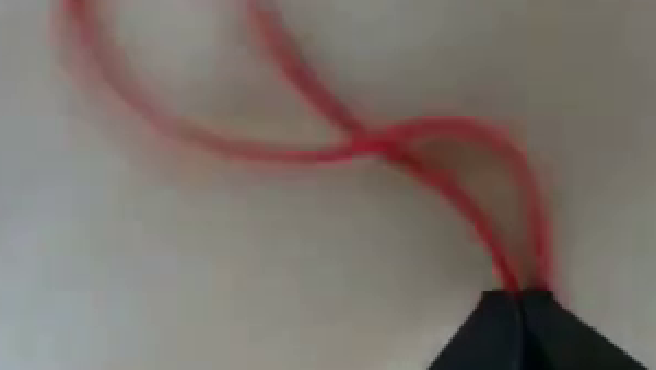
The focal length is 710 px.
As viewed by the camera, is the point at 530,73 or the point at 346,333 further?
the point at 346,333

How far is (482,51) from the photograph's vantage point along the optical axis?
0.324ft

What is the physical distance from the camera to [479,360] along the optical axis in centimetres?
7.8

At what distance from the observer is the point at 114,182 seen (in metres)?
0.119

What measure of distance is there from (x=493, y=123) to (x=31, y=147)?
0.241 ft

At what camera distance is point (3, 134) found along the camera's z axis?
12.1cm

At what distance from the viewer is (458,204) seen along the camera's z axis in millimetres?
107

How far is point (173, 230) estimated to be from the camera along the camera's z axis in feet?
0.392

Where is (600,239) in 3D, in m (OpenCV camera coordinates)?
(0.042, 0.008, 0.103)

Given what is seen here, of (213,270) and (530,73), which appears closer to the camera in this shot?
(530,73)

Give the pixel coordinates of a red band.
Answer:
(272, 110)

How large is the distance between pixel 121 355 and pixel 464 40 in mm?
81

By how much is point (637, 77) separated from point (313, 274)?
58 mm

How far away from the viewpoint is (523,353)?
0.270ft

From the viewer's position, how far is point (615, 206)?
0.101 m

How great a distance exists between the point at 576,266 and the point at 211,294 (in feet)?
0.197

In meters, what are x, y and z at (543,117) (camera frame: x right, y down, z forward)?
(0.031, -0.010, 0.100)
